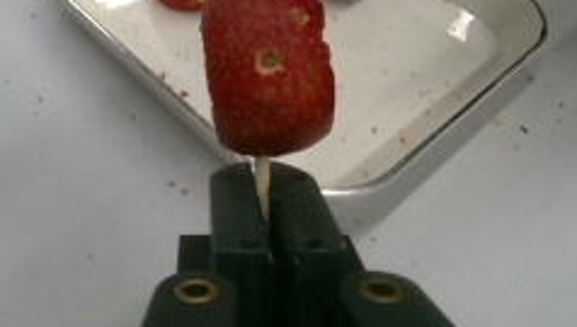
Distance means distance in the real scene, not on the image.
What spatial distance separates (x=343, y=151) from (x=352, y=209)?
0.020m

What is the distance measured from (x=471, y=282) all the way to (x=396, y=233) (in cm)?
2.4

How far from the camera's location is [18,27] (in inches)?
7.03

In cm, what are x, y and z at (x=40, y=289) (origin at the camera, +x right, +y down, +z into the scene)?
(-6.4, 3.3, 12.7)

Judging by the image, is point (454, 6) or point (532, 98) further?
point (454, 6)

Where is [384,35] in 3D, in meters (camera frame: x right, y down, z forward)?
(0.036, -0.050, 0.216)

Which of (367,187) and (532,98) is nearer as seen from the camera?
(367,187)

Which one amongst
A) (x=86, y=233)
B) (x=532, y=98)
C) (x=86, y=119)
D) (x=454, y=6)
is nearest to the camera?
(x=86, y=233)

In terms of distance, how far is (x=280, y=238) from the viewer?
0.264 ft

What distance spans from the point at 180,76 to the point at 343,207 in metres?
0.070

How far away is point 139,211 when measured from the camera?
0.483 feet

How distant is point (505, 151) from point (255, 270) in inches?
5.77

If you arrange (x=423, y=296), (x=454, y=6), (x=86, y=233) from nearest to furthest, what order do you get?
(x=423, y=296)
(x=86, y=233)
(x=454, y=6)

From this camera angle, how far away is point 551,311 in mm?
161

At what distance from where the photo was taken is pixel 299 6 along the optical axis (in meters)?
0.082

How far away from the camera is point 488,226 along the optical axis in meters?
0.174

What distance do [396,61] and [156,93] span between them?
0.095 m

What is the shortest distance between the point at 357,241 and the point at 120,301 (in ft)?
0.231

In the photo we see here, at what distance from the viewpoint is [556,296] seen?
0.538 ft

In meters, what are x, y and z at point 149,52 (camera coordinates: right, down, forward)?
(-0.049, -0.039, 0.181)

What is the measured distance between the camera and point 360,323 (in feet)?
0.208

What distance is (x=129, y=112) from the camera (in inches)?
6.59

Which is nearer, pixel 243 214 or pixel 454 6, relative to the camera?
pixel 243 214
